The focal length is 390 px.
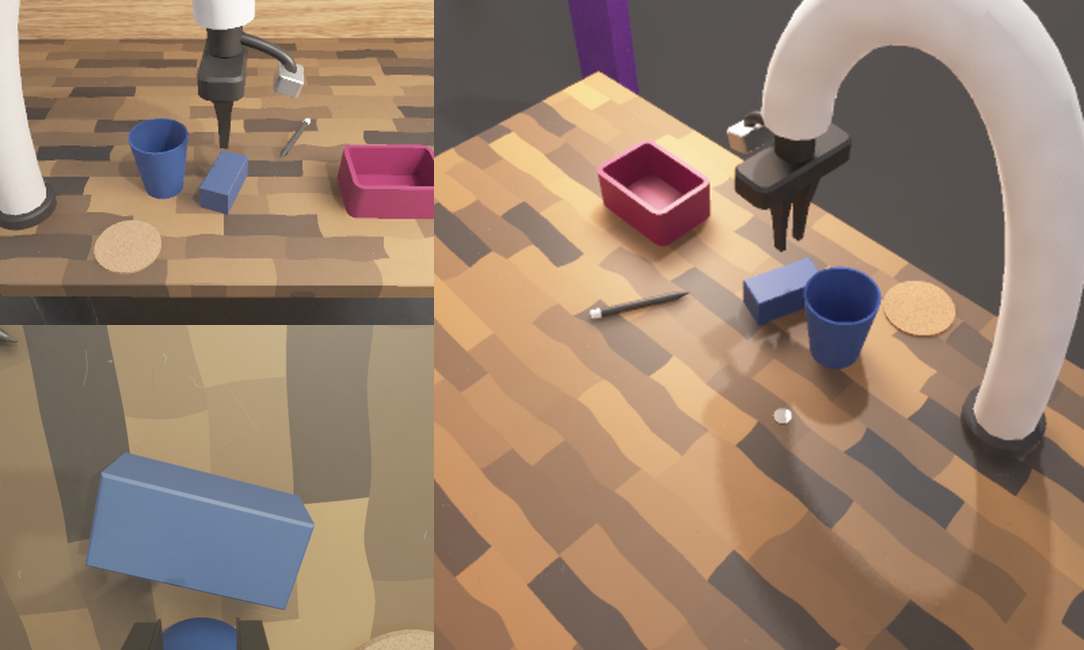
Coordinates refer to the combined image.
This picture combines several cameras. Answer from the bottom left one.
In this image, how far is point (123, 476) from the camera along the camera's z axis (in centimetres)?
16.1

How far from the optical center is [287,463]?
198 millimetres

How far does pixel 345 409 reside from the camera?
189 millimetres

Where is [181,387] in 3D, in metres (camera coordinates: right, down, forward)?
(-0.017, -0.049, 0.188)

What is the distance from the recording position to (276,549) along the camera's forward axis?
166mm

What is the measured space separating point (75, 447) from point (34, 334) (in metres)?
0.06

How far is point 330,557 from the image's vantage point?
0.21 meters

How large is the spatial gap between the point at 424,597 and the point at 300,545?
10.7 cm

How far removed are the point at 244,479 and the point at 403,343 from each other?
0.10 metres

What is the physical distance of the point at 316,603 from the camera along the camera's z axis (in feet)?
0.73

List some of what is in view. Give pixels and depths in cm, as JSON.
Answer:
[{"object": "block", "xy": [198, 531], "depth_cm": 16.5}]

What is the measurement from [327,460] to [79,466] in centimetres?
12.8

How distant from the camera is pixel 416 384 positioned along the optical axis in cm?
18.4

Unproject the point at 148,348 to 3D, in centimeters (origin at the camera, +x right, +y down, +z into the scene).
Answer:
(-3.3, -6.6, 18.3)

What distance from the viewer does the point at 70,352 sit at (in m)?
0.18
